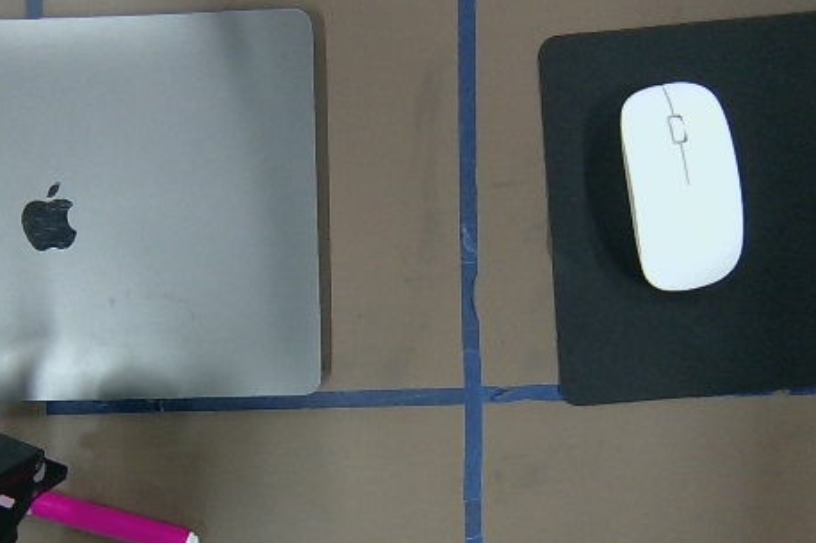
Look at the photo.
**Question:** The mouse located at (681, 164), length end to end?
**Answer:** 11.2 centimeters

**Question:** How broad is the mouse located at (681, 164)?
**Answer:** 5.9 centimeters

